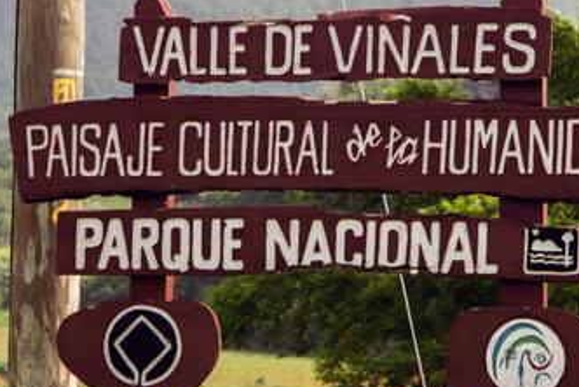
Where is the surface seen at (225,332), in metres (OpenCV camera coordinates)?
(-0.85, 1.85, 18.42)

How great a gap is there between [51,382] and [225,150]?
4.33ft

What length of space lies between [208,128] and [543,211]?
1.50m

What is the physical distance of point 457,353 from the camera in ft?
19.1

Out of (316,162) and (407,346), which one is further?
(407,346)

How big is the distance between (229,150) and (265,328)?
13409 millimetres

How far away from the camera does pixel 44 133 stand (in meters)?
6.19

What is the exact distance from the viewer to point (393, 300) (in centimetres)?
1770

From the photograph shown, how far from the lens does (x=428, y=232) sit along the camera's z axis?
578 centimetres

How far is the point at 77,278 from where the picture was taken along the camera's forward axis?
248 inches

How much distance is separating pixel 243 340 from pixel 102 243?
12389 millimetres

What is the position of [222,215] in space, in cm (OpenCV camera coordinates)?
(-29, 9, 599)

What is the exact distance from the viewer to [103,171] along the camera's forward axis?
6132 millimetres

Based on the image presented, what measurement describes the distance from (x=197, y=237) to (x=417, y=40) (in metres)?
1.28

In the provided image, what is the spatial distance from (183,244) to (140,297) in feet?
1.12

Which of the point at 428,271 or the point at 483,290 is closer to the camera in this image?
the point at 428,271

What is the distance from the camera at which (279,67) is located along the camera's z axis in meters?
5.98

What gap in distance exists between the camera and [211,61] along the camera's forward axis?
6060mm

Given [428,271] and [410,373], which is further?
[410,373]

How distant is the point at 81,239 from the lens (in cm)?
609

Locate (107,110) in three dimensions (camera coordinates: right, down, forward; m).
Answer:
(-0.81, -0.37, 6.13)
